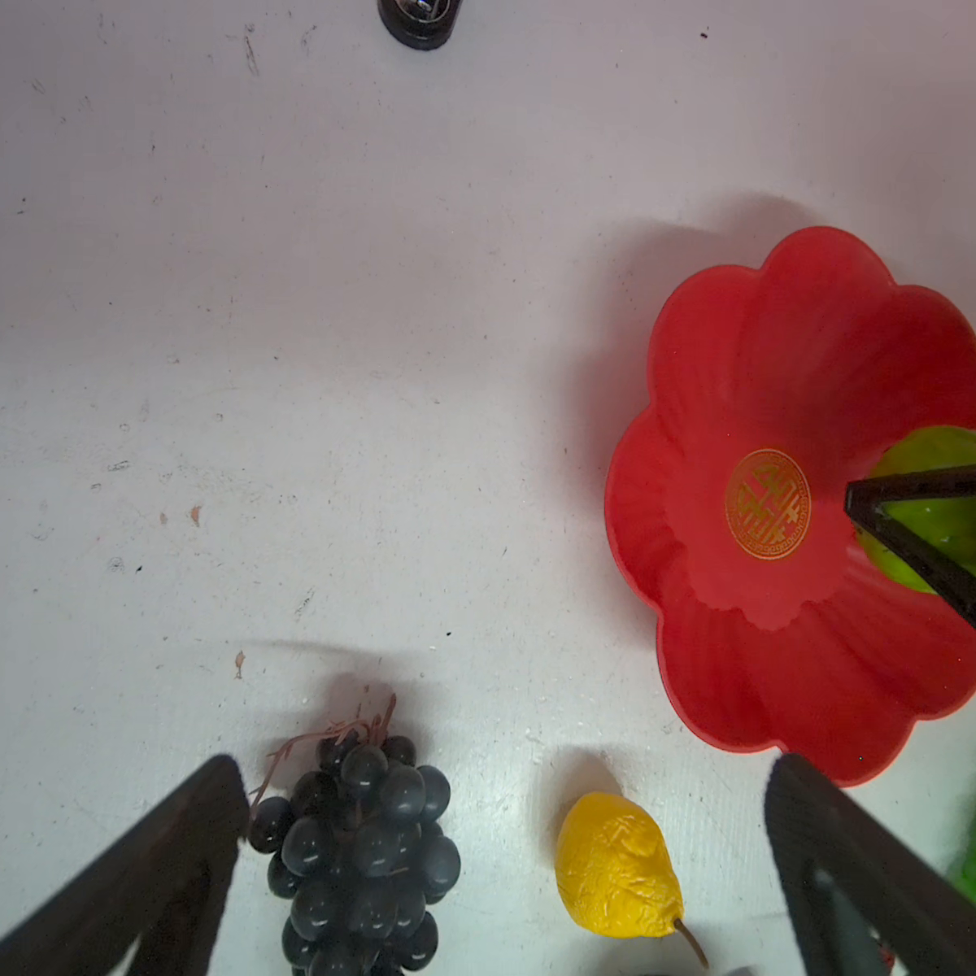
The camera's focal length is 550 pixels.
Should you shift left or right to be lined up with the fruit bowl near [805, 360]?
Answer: right
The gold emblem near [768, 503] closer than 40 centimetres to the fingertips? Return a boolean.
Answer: true
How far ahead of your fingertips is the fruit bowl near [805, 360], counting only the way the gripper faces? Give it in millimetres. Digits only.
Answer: 250
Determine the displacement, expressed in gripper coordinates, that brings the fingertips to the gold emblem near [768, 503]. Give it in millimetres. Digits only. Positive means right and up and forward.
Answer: (158, -66, 215)
